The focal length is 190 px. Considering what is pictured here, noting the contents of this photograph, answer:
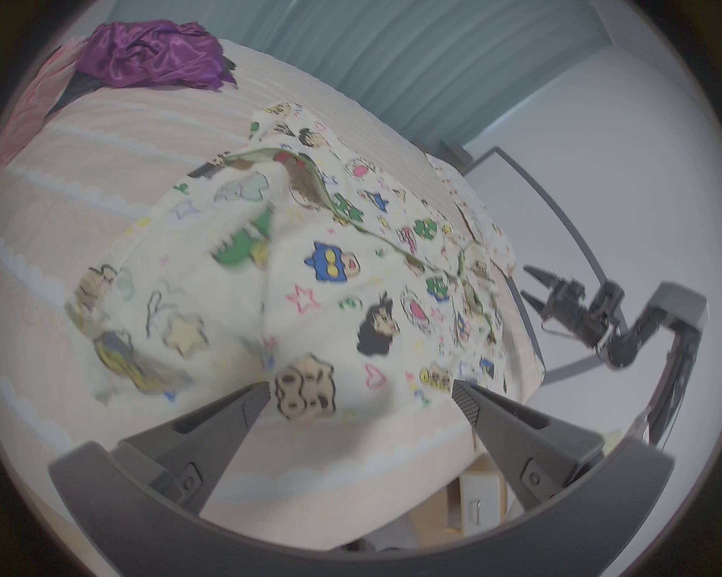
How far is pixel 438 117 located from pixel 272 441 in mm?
1899

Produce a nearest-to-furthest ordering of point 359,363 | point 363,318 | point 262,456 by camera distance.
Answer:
1. point 262,456
2. point 359,363
3. point 363,318

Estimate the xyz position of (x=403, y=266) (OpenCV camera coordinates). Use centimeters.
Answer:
(5.5, -2.8, 24.0)

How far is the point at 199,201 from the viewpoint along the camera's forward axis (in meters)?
0.117

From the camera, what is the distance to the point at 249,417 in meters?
0.072

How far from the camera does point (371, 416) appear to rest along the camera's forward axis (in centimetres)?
12.8

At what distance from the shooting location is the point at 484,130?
3.732 feet

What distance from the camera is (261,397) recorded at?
0.276 feet

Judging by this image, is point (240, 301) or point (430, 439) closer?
point (240, 301)

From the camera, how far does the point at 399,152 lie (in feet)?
2.108

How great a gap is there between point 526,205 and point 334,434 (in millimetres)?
1326

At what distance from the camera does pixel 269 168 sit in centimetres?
14.8

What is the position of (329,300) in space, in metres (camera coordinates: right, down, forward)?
(-0.024, 0.010, 0.155)

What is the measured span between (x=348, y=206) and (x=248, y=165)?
11.9 centimetres

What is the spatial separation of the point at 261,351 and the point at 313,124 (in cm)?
34.4

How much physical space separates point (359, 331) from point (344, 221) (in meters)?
0.118

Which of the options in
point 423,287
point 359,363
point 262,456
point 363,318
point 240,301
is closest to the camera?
point 262,456

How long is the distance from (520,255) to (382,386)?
1103 millimetres

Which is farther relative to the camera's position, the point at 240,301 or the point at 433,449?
the point at 433,449

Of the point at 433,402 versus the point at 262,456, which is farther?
the point at 433,402

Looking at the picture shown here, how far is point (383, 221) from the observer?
251 mm

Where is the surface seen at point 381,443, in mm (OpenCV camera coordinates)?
(16, 117, 122)

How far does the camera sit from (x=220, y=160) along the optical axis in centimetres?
14.2
